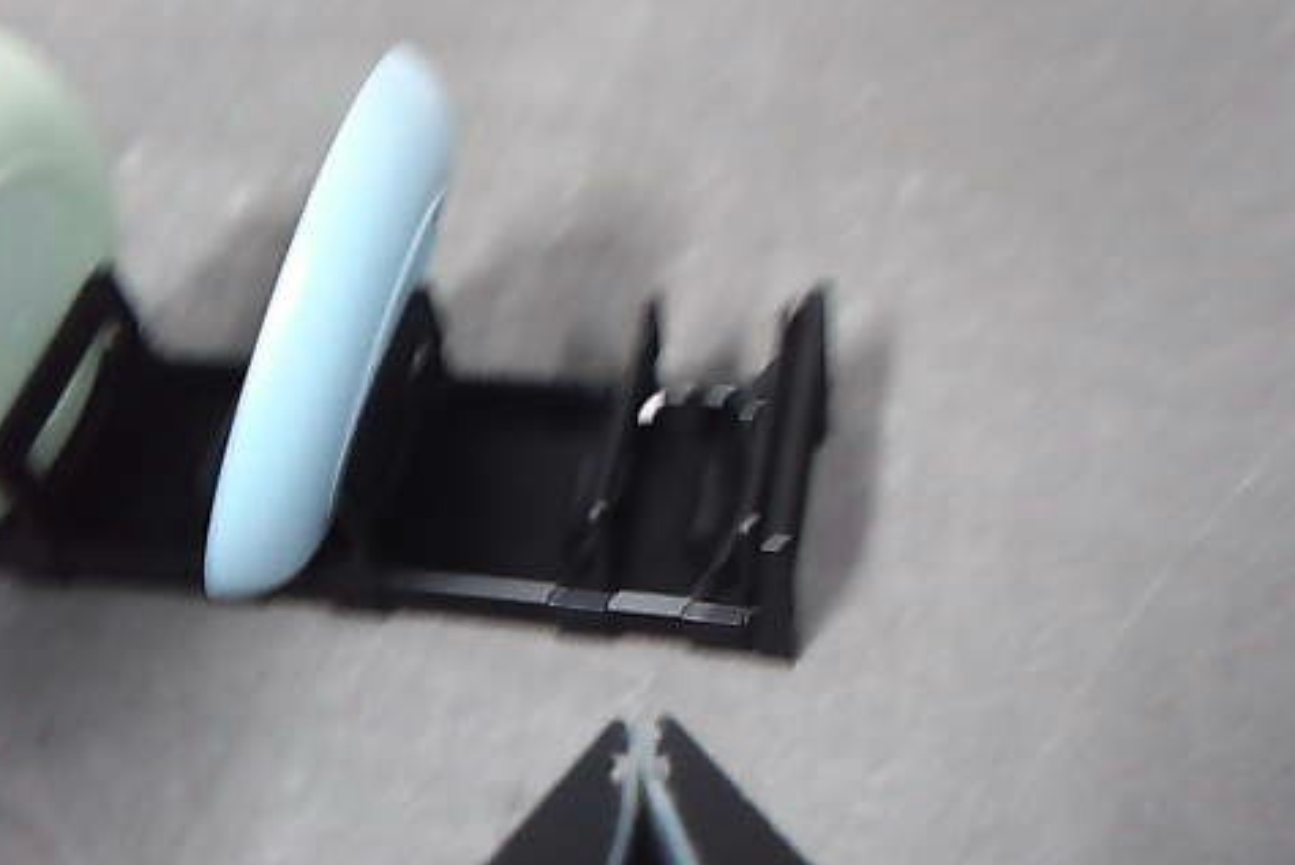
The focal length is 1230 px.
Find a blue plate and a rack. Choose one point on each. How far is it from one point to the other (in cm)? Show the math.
Blue plate: pixel (328, 315), depth ~ 35.3 cm
Rack: pixel (691, 506), depth ~ 49.6 cm
Difference in the image plane ~ 12.2 cm
Depth difference = 49.6 - 35.3 = 14.3 cm
Straight-line distance = sqrt(difference in the image plane**2 + depth difference**2) = sqrt(12.2**2 + 14.3**2) = 18.8 cm
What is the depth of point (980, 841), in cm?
41.3
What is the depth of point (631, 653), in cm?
47.2
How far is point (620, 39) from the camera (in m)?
0.696
